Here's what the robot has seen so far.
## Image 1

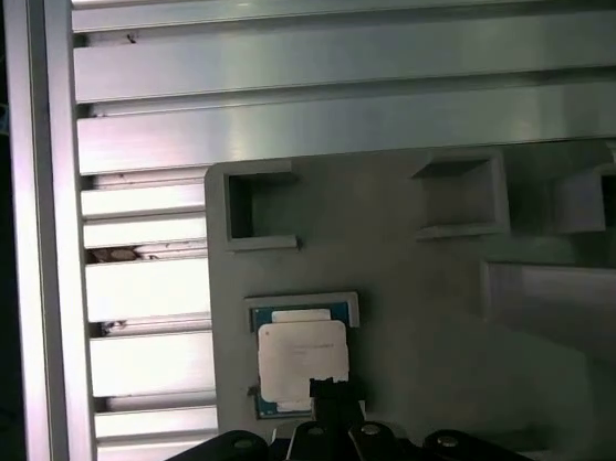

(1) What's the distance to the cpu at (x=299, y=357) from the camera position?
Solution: 211 millimetres
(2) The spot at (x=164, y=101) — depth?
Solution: 239 millimetres
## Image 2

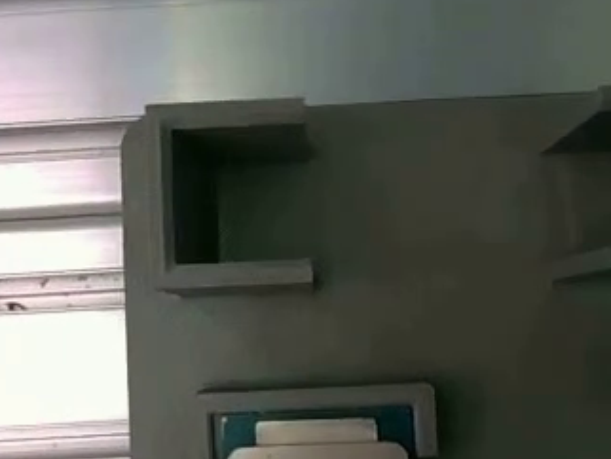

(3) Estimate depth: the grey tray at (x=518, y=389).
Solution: 187 millimetres
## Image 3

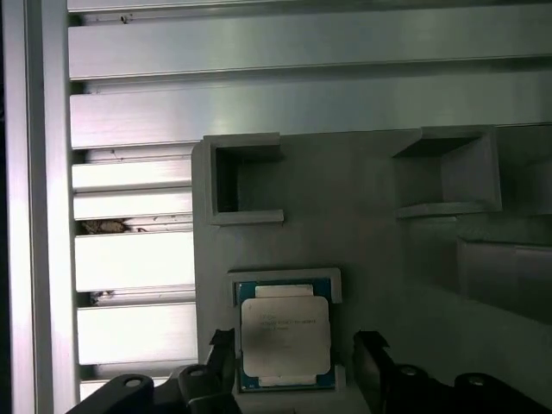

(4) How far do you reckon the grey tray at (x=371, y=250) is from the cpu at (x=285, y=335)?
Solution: 63 millimetres
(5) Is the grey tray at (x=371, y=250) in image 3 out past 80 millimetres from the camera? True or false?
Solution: True
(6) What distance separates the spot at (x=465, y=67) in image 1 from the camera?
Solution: 238 millimetres
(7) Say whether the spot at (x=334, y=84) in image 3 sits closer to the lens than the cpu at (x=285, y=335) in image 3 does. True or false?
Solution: False
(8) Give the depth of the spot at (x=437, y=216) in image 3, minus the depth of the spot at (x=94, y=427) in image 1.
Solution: -77 millimetres
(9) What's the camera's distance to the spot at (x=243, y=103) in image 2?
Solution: 158 millimetres
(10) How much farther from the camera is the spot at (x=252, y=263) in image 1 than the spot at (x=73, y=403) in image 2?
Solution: 35 millimetres
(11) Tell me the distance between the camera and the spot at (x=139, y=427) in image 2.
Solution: 186 millimetres
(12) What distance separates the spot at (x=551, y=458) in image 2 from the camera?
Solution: 186 millimetres
